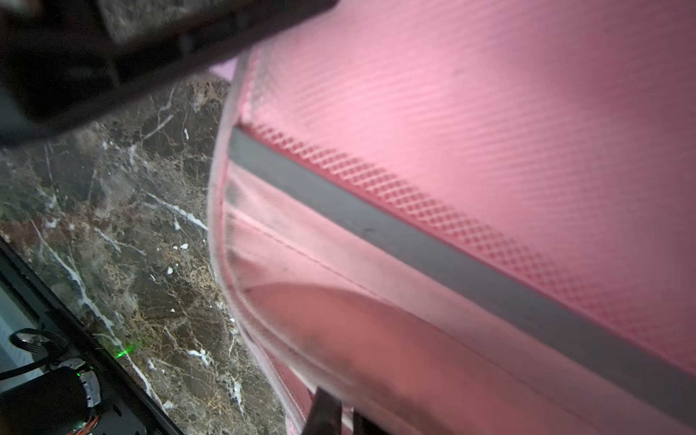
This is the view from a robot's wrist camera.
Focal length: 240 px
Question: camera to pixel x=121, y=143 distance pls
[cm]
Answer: approximately 25.0 centimeters

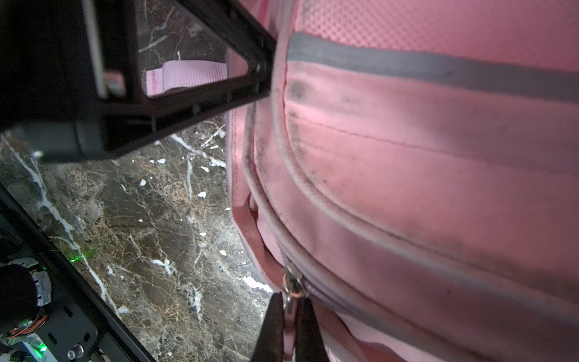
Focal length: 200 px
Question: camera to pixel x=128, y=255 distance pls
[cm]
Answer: approximately 21.6 centimeters

